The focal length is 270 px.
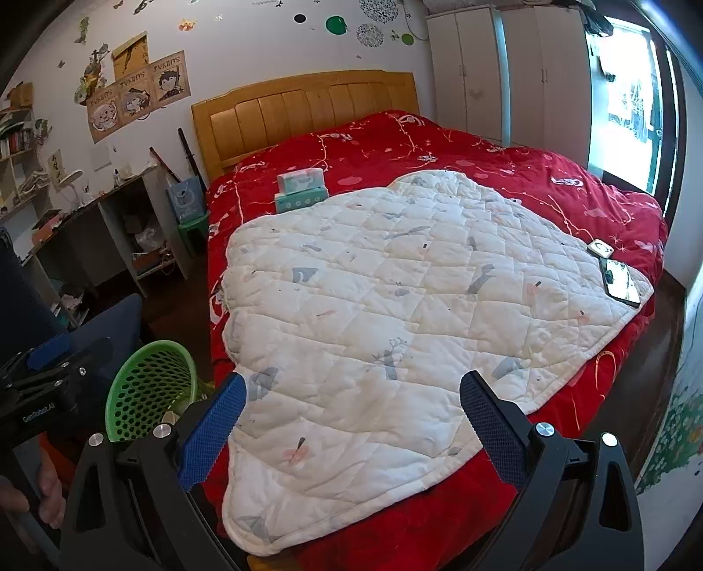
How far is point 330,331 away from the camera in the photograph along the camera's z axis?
1.067 ft

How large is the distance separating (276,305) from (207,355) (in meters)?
0.895

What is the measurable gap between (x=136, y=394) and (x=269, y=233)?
1.636 ft

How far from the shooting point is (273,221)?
63.2 centimetres

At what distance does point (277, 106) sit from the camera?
1479mm

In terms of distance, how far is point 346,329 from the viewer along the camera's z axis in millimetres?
325

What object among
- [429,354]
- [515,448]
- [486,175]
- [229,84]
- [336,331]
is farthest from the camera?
[229,84]

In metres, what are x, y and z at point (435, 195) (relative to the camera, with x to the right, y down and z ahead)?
(0.241, -0.295, 0.703)

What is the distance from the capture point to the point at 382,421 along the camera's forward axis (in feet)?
0.738

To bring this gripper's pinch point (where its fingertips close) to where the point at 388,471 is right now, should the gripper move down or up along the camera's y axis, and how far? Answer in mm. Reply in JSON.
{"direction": "down", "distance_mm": 98}

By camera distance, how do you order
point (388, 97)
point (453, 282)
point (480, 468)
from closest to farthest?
1. point (480, 468)
2. point (453, 282)
3. point (388, 97)

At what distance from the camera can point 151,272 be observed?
1.398 meters

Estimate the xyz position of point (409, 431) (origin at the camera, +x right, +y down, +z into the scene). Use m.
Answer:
(0.050, 0.114, 0.208)

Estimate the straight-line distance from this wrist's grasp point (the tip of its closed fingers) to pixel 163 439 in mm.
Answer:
91

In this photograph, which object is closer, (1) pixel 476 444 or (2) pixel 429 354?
(1) pixel 476 444

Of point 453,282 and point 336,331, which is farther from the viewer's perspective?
point 453,282

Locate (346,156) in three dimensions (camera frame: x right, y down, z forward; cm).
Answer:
(-2.1, -76.4, 131.0)

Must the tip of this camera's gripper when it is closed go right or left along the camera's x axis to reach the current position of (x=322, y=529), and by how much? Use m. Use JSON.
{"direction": "left", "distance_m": 0.022}

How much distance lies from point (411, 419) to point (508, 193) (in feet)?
2.581

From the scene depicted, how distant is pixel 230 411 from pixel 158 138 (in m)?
2.140

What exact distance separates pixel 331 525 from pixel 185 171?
6.990 feet

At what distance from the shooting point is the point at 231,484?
0.209 metres

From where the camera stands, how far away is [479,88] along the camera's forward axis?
147.3 centimetres

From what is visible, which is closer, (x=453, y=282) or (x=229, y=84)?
(x=453, y=282)

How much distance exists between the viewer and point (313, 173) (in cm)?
70.5

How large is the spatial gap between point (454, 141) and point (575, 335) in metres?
1.481

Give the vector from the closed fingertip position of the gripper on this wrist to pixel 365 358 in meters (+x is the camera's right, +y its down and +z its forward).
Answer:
(0.015, 0.028, 0.160)
